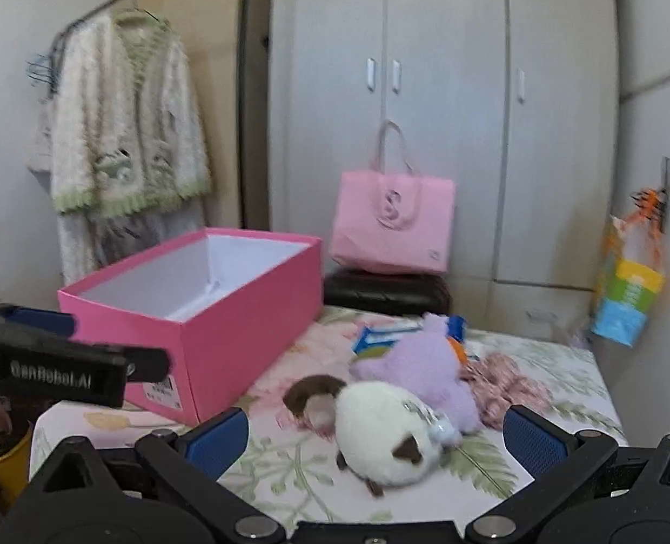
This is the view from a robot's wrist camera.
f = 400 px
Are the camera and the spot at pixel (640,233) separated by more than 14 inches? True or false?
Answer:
True.
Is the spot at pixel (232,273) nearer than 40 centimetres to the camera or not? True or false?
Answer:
False.
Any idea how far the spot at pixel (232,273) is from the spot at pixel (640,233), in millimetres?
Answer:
Estimated: 846 millimetres.
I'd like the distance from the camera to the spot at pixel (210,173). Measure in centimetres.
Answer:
Somewhere near 139.7 centimetres.
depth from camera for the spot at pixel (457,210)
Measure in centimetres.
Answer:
Maybe 112.7 centimetres.
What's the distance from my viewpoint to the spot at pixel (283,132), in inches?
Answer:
Roughly 46.7 inches.
